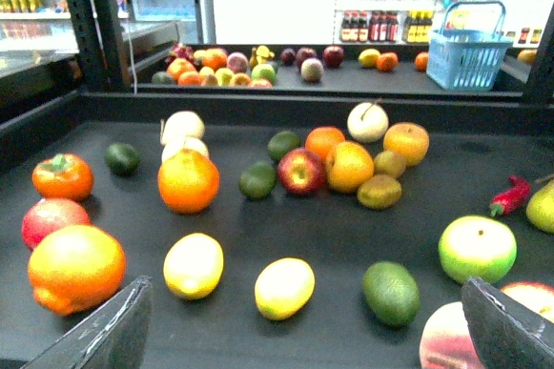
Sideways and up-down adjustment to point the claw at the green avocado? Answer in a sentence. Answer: I'd say 11.8 centimetres to the right and 21.3 centimetres down.
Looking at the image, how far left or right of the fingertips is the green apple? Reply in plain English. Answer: 23.0 centimetres to the right to line up with the green apple.
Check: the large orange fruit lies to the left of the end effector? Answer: Yes.
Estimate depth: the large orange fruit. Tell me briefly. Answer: 39.6 centimetres, roughly.
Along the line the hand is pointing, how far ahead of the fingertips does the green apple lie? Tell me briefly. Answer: Roughly 28.5 centimetres ahead of the tips.
